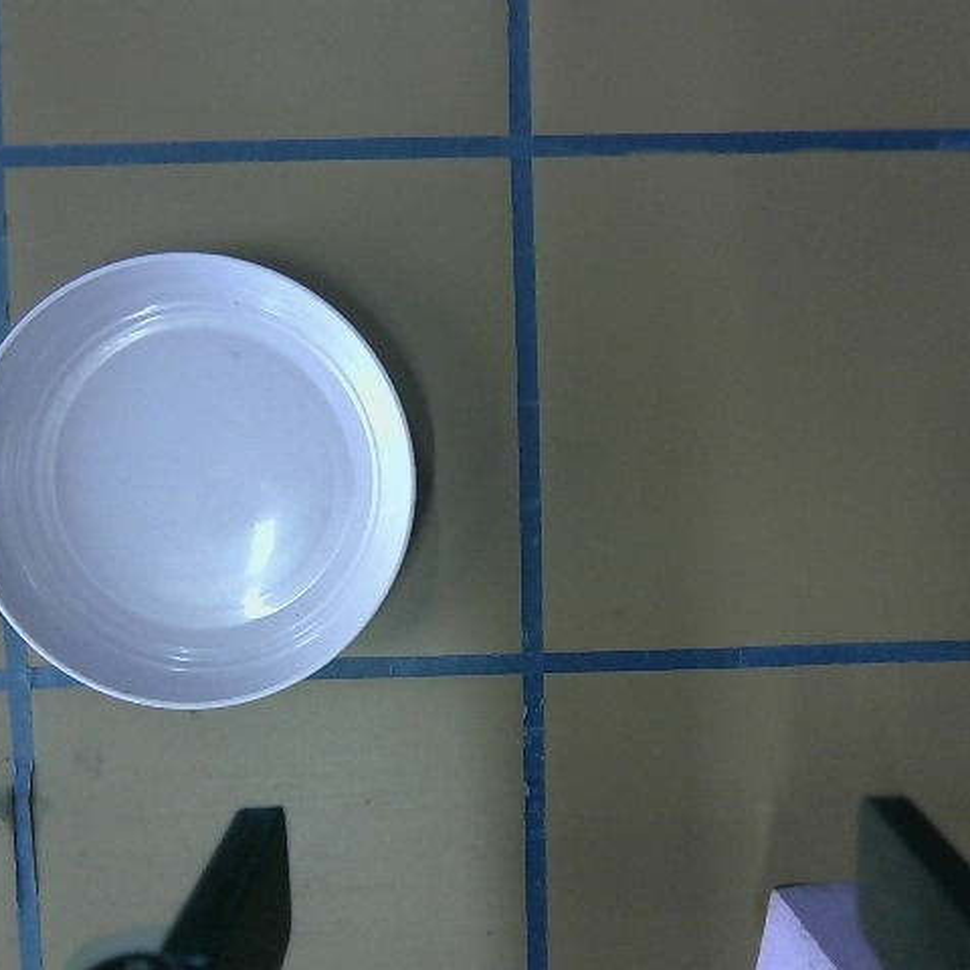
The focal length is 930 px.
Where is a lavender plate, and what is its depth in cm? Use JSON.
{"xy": [186, 479], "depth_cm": 43.1}
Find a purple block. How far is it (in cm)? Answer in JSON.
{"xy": [833, 934], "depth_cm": 40.1}
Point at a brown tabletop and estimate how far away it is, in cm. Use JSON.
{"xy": [770, 405], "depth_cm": 43.5}
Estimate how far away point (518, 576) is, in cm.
43.8
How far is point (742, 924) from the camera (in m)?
0.448
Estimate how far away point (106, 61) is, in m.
0.423
